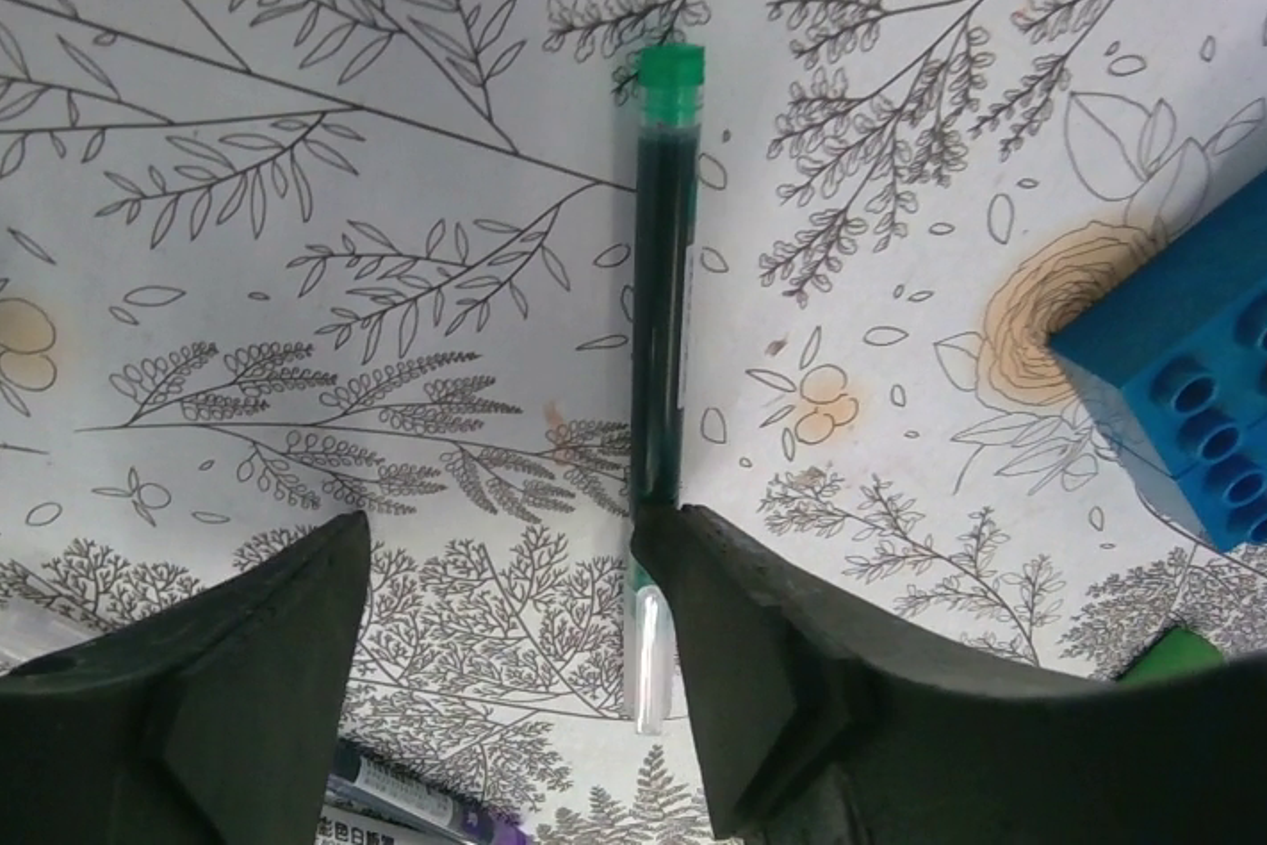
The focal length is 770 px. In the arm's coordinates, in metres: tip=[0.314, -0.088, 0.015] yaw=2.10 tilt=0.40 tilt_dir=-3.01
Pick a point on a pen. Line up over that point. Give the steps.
Pen: pixel (667, 61)
Going straight down, the gripper lands at: (512, 506)
Offset right in the image ≈ 0.022 m
Offset up in the image ≈ 0.081 m
Image right, in the arm's axes = (cos(yaw), sin(yaw)) = (cos(2.10), sin(2.10)) = (-0.505, 0.863)
Image up, in the arm's axes = (-sin(yaw), cos(yaw)) = (-0.863, -0.505)
Move = offset right * image right + offset up * image up = 0.022 * (-0.505, 0.863) + 0.081 * (-0.863, -0.505) = (-0.081, -0.022) m
Goal = tip + move = (0.314, -0.088) + (-0.081, -0.022) = (0.233, -0.110) m
Length of the move = sqrt((-0.081)^2 + (-0.022)^2) = 0.084 m
Lined up already (within 0.02 m)? 0.084 >= 0.02, so no
